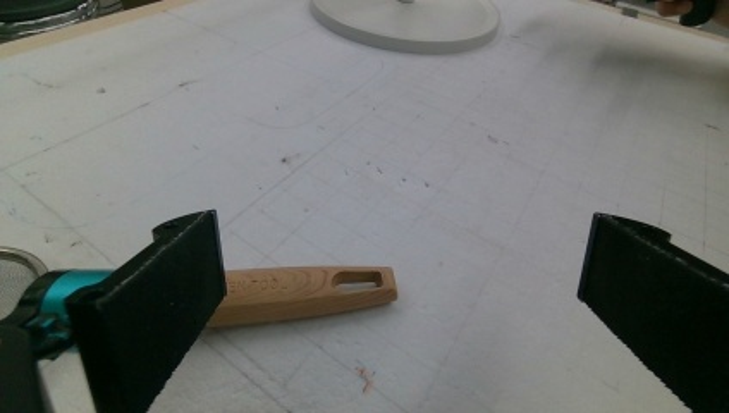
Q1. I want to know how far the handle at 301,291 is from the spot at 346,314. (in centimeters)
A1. A string stretched from the handle at 301,291 to the spot at 346,314 would measure 2.4cm.

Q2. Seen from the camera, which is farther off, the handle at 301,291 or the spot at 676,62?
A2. Measured from the camera, the farther of the handle at 301,291 and the spot at 676,62 is the spot at 676,62.

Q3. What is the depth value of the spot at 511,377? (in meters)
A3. The z-distance from the camera to the spot at 511,377 is 0.150m.

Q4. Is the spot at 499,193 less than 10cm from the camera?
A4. No

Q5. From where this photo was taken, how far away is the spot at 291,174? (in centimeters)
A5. The spot at 291,174 has a depth from the camera of 22.4cm.

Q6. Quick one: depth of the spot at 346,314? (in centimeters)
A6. The distance from the camera to the spot at 346,314 is 16.3cm.

